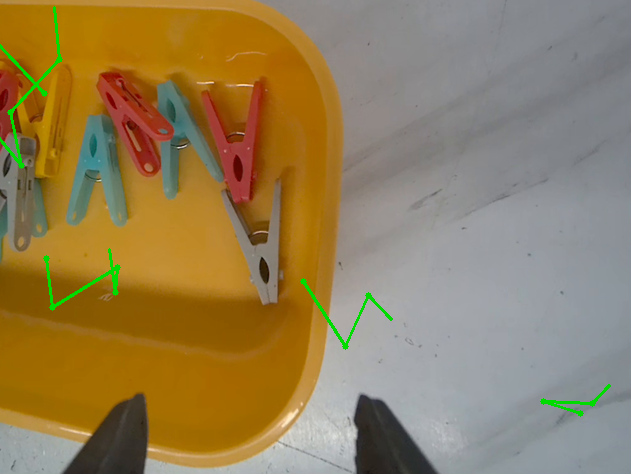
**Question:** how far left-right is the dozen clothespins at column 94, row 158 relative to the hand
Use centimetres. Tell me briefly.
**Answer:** Estimate: 8.6 centimetres left.

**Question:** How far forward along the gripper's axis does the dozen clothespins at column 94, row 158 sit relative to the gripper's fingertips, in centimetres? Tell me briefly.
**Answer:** Looks like 14.2 centimetres.

